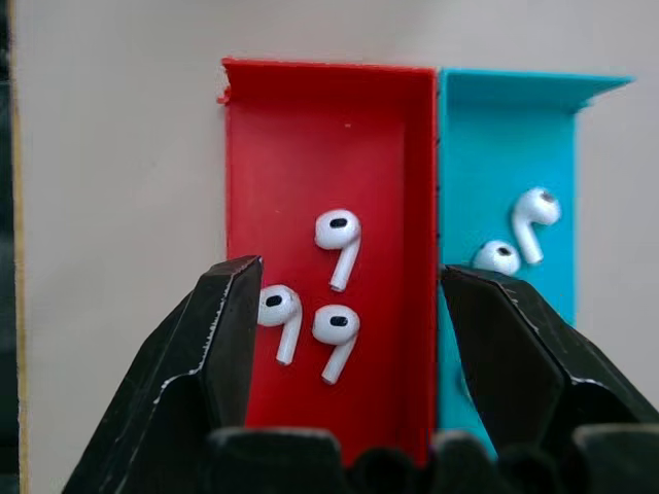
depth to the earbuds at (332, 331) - 0.14 m
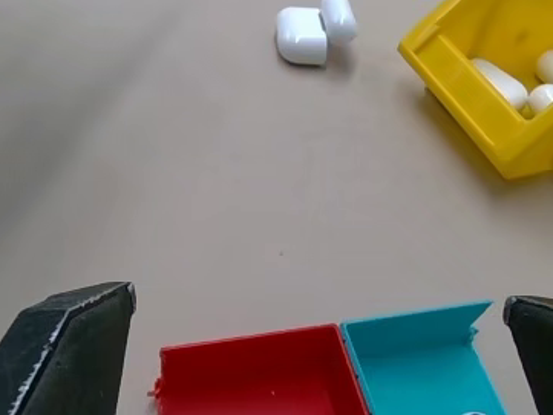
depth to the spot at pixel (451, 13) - 0.37 m
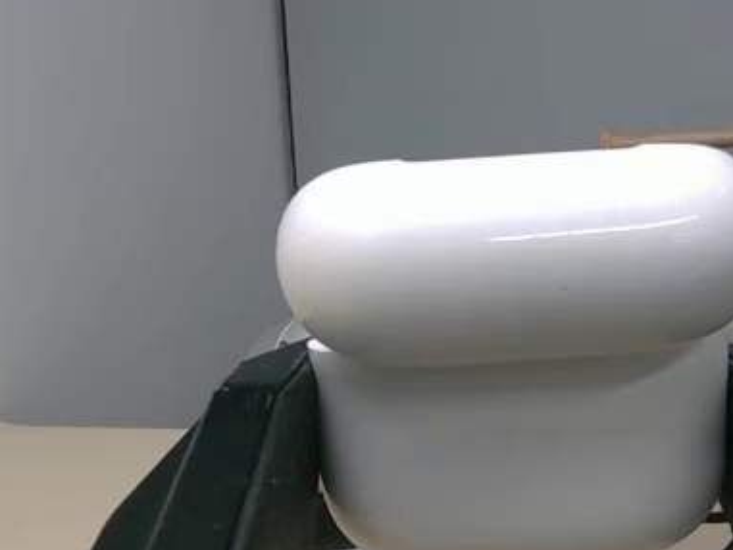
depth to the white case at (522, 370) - 0.08 m
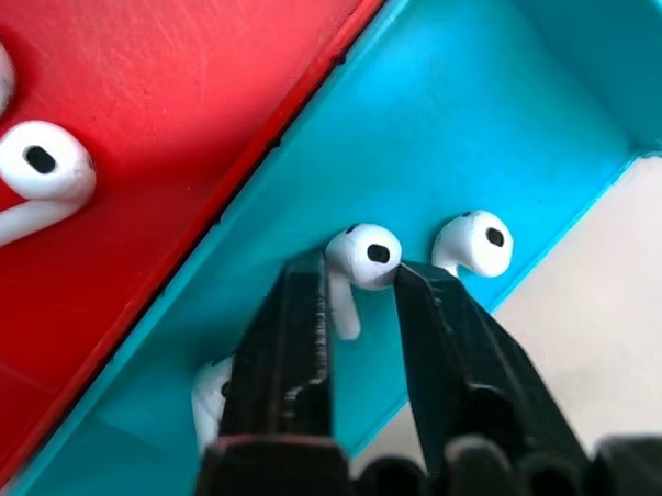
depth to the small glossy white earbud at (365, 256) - 0.09 m
